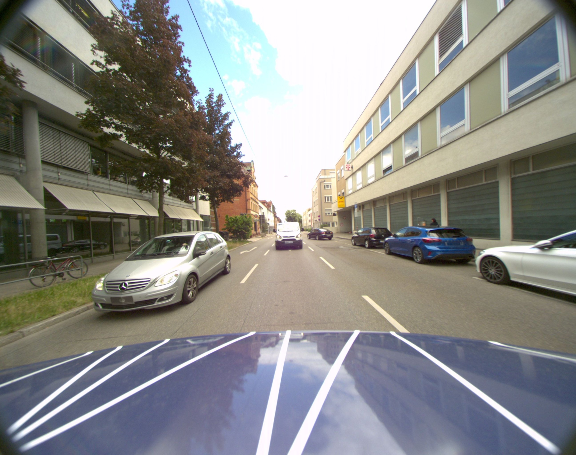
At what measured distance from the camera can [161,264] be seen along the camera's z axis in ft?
14.9

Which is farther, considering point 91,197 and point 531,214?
point 91,197

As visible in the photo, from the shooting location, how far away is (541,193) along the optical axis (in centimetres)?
754

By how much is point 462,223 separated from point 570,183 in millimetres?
4524

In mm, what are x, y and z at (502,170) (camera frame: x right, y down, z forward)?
(9261, -2548, 8786)

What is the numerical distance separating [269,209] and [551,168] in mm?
72855

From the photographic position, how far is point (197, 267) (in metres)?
4.93

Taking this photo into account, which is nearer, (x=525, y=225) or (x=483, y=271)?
(x=483, y=271)

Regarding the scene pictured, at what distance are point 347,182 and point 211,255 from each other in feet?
86.5

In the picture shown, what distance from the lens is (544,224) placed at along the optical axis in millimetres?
7642

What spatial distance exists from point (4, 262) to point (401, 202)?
22.6 metres

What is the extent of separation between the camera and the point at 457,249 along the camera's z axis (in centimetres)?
694

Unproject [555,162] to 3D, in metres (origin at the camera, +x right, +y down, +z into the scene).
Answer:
(9.30, -2.36, 7.07)

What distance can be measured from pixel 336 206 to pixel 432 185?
21.9 m

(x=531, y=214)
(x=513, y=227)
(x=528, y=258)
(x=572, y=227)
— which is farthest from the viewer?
(x=513, y=227)

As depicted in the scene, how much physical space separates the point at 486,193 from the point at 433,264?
5042mm

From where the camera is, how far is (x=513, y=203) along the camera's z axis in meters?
8.51

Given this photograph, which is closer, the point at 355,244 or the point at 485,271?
the point at 485,271

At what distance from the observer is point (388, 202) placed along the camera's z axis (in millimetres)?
18858

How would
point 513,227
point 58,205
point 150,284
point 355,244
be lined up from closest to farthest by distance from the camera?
point 150,284, point 513,227, point 58,205, point 355,244

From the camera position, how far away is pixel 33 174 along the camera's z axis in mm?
8055

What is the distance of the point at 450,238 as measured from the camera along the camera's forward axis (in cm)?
705

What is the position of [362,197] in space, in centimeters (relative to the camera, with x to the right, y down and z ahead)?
(826, -368, 2285)
